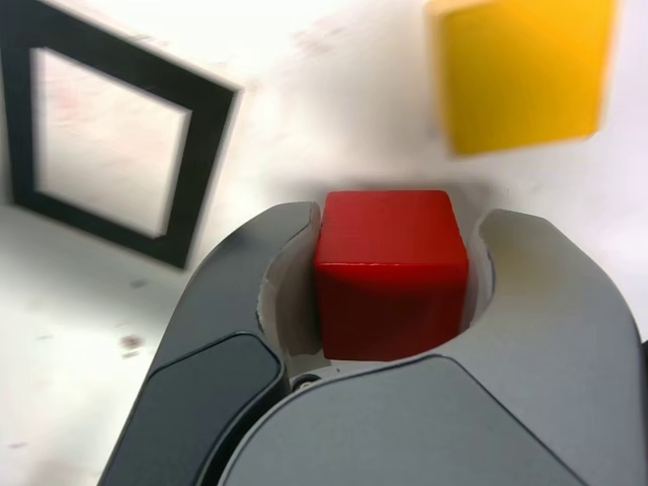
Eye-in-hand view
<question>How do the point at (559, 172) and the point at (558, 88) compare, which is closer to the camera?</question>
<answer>The point at (558, 88)</answer>
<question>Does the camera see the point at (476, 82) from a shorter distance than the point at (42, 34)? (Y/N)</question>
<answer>Y</answer>
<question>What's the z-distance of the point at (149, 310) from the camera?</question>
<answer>23.6 centimeters</answer>
